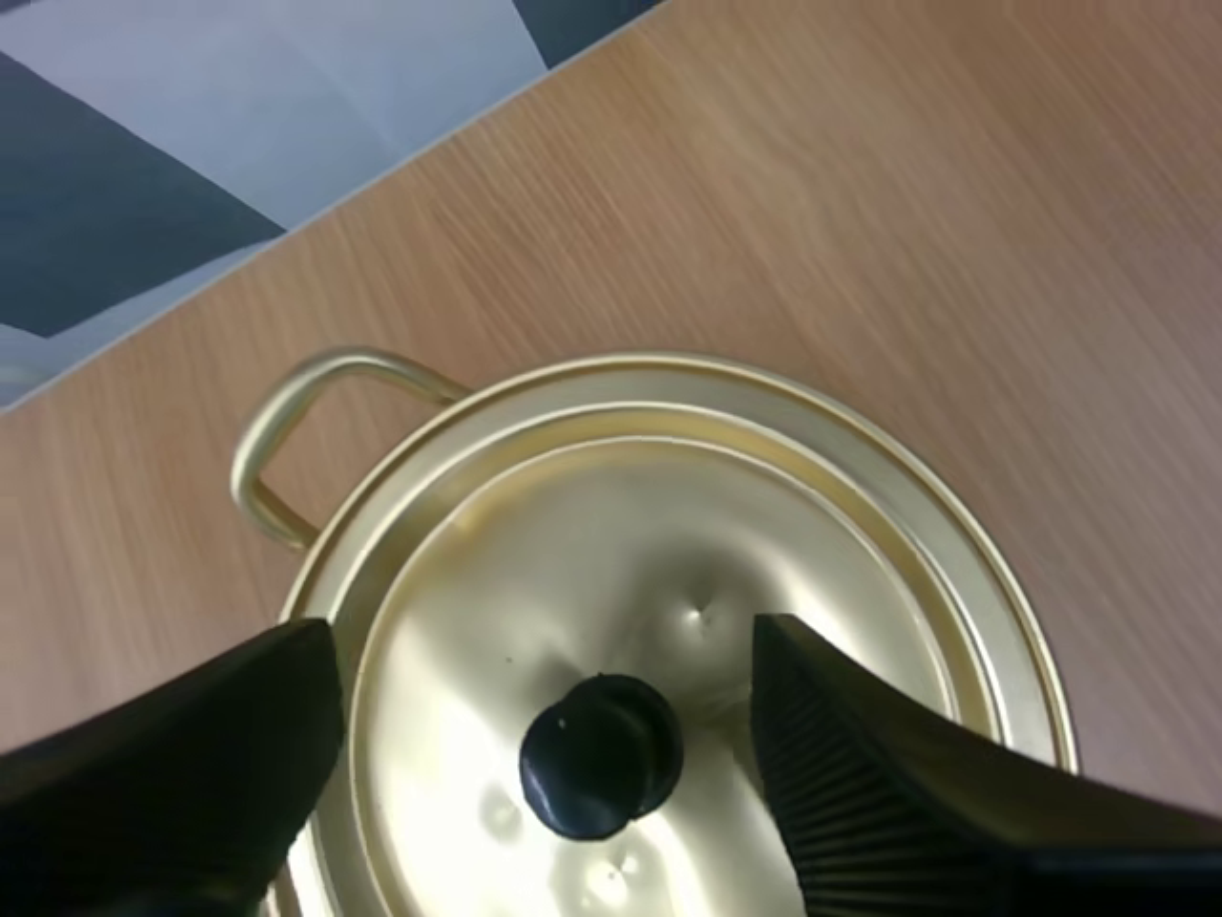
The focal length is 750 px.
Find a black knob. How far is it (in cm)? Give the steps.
Location: (600, 755)
Opposite edges: (533, 809), (669, 707)
Apparent size = sqrt((669 - 533)^2 + (809 - 707)^2) = 170 px
Real size: about 3.0 cm
Distance from the camera = focal length * real size / apparent size = 750 * 3.0 / 170 = 13.2 cm
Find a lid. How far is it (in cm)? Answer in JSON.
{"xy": [764, 554], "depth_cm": 16.5}
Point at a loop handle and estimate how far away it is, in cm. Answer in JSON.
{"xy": [283, 404], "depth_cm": 27.7}
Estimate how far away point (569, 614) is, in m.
0.173
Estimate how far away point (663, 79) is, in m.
0.263
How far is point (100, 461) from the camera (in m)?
0.297
